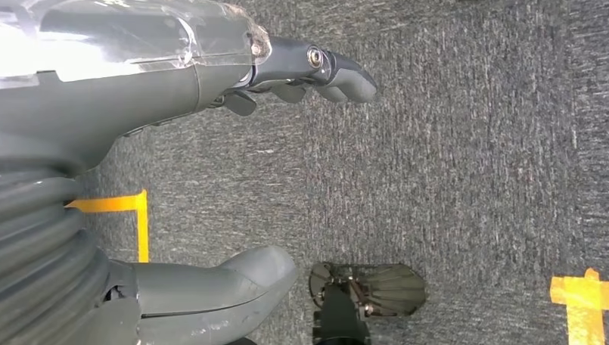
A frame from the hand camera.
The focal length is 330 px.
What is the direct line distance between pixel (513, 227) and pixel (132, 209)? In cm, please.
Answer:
66.7 cm
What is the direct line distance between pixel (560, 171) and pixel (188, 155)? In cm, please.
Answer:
56.4 cm
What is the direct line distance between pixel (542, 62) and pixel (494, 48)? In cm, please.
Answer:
5.5 cm
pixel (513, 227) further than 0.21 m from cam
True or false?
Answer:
true
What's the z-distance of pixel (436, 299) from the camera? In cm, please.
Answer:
40.8 cm
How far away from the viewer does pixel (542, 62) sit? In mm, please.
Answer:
381 mm
